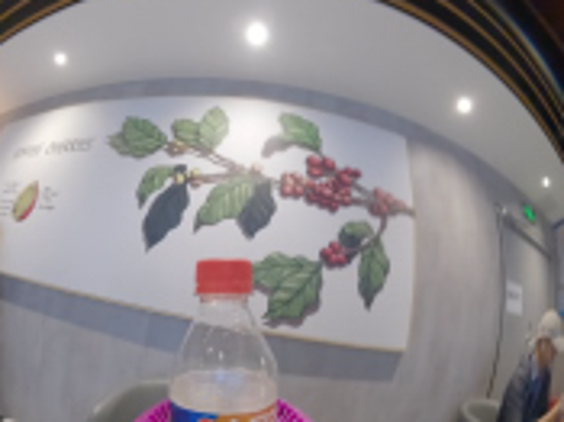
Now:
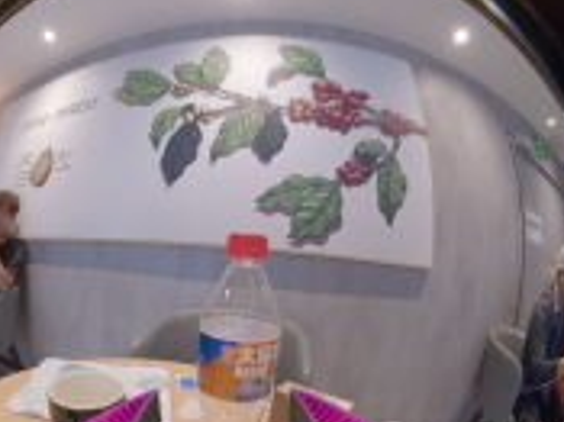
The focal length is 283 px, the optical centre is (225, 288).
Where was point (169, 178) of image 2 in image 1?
[149, 240]
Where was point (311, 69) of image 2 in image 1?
[307, 141]
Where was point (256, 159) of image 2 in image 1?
[240, 232]
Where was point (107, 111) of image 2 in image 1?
[100, 156]
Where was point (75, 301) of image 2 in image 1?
[38, 348]
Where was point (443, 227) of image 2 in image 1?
[421, 308]
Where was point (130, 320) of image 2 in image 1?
[92, 379]
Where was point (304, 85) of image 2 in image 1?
[298, 158]
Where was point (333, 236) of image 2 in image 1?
[310, 318]
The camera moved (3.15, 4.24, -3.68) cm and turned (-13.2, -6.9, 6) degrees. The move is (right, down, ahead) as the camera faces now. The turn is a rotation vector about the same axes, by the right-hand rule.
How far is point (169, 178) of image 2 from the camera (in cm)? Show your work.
Same point in image 1: (149, 240)
Lens distortion: too large to triangulate
Depth ≈ 125.0 cm
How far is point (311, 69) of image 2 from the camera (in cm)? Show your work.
Same point in image 1: (307, 141)
Lens distortion: too large to triangulate
Depth ≈ 103.2 cm
